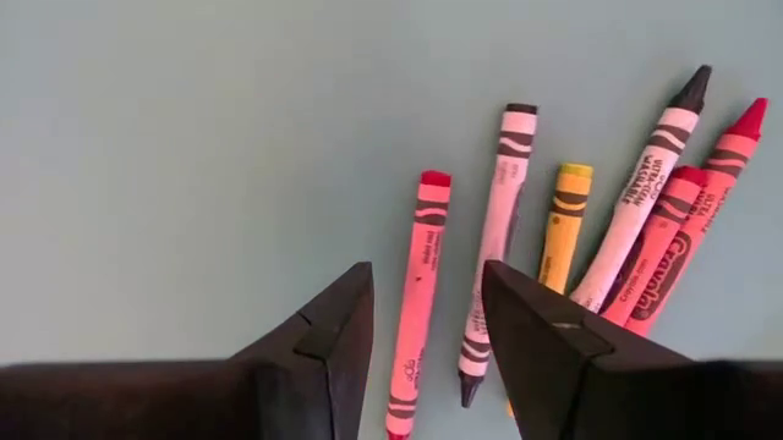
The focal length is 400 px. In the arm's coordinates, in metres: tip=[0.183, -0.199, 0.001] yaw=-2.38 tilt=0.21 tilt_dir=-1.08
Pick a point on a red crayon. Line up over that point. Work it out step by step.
Red crayon: at (735, 148)
Where the gripper would land: (429, 285)
Gap right in the picture ~ 0.087 m
Gap up in the picture ~ 0.037 m
Picture right, in the arm's axes = (cos(yaw), sin(yaw)) = (cos(-2.38), sin(-2.38)) = (-0.724, -0.690)
Picture up, in the arm's axes = (-sin(yaw), cos(yaw)) = (0.690, -0.724)
Move = gap right * picture right + gap up * picture up = 0.087 * (-0.724, -0.690) + 0.037 * (0.690, -0.724) = (-0.037, -0.087) m
Target = tip + move = (0.183, -0.199) + (-0.037, -0.087) = (0.146, -0.286) m
Distance to move = sqrt((-0.037)**2 + (-0.087)**2) = 0.095 m
Lined up before the move (within 0.02 m)? 0.095 >= 0.02, so no
